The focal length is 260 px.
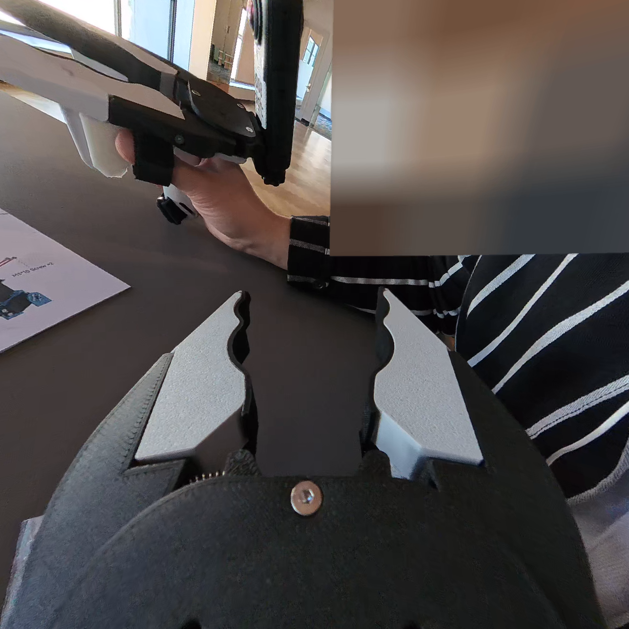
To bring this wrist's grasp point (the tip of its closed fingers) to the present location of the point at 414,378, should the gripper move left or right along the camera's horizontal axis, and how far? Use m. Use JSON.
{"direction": "right", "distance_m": 0.031}

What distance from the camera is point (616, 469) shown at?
137mm

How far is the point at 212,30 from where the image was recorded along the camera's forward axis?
13.802ft

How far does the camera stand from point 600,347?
0.504 feet

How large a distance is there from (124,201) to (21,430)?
9.02 inches

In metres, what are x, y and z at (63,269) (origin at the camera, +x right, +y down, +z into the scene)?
(-0.174, -0.031, 0.183)

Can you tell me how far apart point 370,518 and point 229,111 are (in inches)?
10.28

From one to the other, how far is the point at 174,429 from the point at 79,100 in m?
0.188

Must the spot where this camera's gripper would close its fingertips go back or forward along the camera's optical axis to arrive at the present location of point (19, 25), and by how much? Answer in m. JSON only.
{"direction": "forward", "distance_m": 2.429}

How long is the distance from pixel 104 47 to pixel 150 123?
0.269 ft

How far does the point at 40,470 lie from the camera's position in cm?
11.2

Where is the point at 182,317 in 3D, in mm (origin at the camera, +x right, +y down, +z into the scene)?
(-98, 2, 197)

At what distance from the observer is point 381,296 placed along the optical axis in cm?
12.3

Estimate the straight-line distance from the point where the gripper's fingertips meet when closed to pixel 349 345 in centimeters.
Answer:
11.5

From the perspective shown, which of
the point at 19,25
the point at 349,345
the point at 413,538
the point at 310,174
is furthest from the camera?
the point at 310,174

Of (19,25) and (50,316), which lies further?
(19,25)

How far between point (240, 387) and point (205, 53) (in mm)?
6396

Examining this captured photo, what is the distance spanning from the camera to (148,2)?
12.328 feet

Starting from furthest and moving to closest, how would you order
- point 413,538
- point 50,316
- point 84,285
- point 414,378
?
point 84,285
point 50,316
point 414,378
point 413,538

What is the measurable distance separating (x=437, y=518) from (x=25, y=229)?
292 mm

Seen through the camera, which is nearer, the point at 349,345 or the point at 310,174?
the point at 349,345

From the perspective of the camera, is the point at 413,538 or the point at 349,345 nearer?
the point at 413,538

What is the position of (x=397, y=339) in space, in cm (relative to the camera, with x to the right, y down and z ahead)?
(3.0, 0.9, 9.5)

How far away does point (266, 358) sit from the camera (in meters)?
0.202

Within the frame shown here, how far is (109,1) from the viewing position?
10.714 ft

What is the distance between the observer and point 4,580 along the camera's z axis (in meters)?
0.091

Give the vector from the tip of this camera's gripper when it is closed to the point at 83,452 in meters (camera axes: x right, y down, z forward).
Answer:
(-0.053, 0.047, -0.091)
